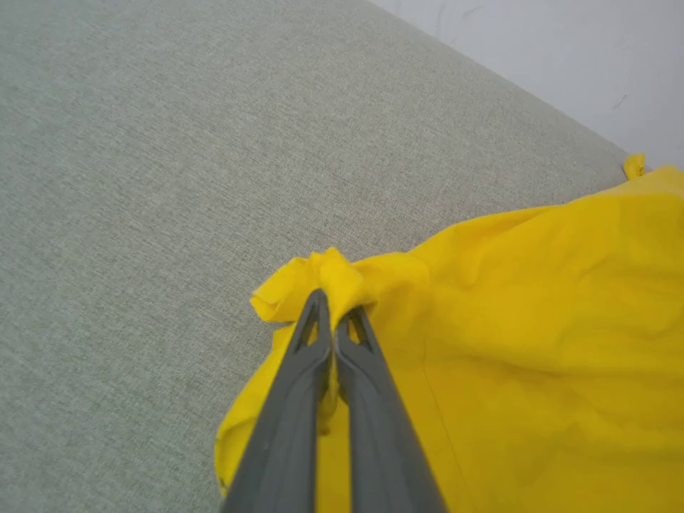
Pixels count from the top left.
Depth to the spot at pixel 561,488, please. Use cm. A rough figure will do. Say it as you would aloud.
fourteen centimetres
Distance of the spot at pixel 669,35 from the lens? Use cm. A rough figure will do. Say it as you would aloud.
thirty-seven centimetres
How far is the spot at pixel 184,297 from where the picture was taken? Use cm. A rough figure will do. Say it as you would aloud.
fifteen centimetres
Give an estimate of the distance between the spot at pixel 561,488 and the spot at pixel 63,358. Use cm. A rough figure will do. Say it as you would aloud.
twenty-one centimetres
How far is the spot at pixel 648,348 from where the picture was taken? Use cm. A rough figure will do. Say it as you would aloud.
eighteen centimetres
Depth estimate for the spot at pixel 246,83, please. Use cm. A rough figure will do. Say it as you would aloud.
twenty-two centimetres
